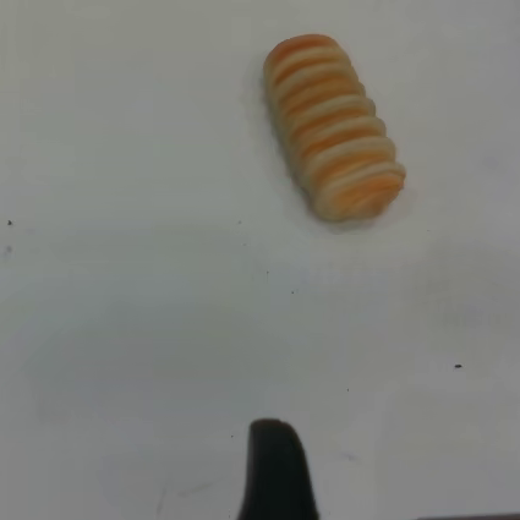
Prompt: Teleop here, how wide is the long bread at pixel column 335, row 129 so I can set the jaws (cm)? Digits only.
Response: 6.6

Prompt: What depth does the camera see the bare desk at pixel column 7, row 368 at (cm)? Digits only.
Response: 46.0

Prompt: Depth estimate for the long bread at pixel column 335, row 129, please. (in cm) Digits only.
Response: 49.1

